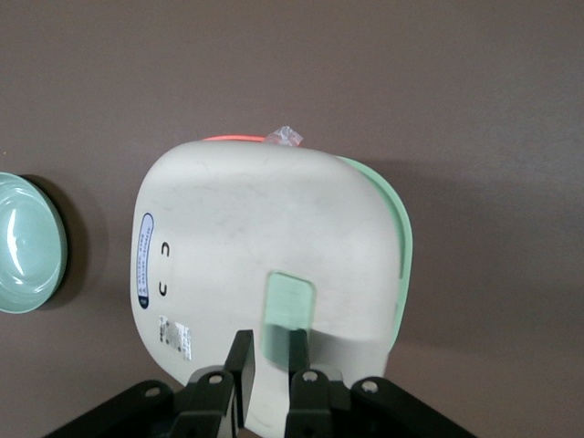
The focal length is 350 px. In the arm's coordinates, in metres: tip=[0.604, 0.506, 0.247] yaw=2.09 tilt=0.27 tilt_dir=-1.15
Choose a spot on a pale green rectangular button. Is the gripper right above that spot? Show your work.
Pale green rectangular button: pixel (289, 315)
Spot straight below the gripper: (279, 332)
Offset right in the image ≈ 0.004 m
Offset up in the image ≈ 0.009 m
Image right, in the arm's axes = (cos(yaw), sin(yaw)) = (cos(2.09), sin(2.09)) = (-0.496, 0.868)
Image up, in the arm's axes = (-sin(yaw), cos(yaw)) = (-0.868, -0.496)
Move = offset right × image right + offset up × image up = 0.004 × (-0.496, 0.868) + 0.009 × (-0.868, -0.496) = (-0.010, -0.001) m
New position = tip + move = (0.604, 0.506) + (-0.010, -0.001) = (0.594, 0.505) m
Length of the move = √((-0.010)² + (-0.001)²) = 0.010 m
Lined up (within 0.02 m)? 0.010 < 0.02, so yes
